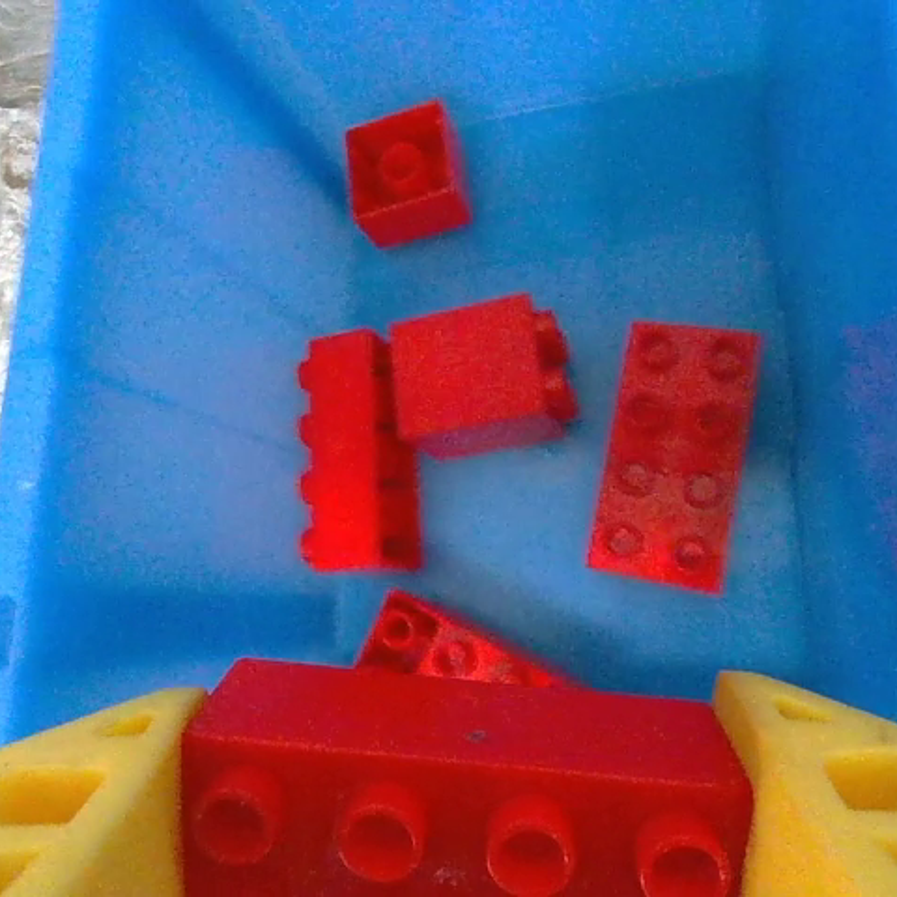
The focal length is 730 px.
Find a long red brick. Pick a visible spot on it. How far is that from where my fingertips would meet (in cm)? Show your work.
Where the fingertips would meet: pixel (453, 725), depth ≈ 9.3 cm
Long red brick: pixel (460, 748), depth ≈ 7.8 cm
Forward = object depth − fingertip depth = 7.8 − 9.3 = -1.5 cm
Right of the fingertips ≈ 0.1 cm
Down from the fingertips ≈ -0.3 cm
Distance = √(forward² + right² + down²) = √((-1.5)² + 0.1² + (-0.3)²) = 1.5 cm
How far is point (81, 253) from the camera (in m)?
0.14
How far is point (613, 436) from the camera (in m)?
0.18
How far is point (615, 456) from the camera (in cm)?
18.0
